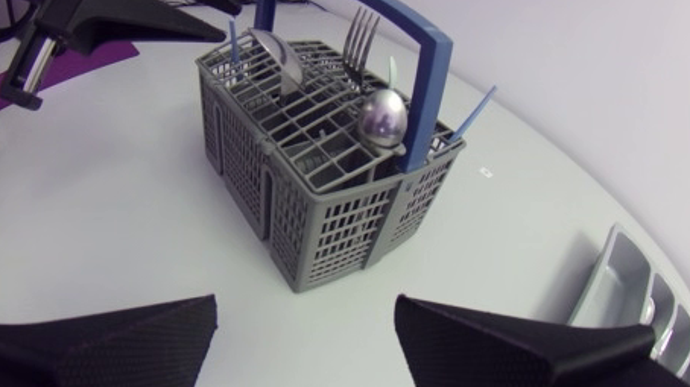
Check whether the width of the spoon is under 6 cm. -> yes
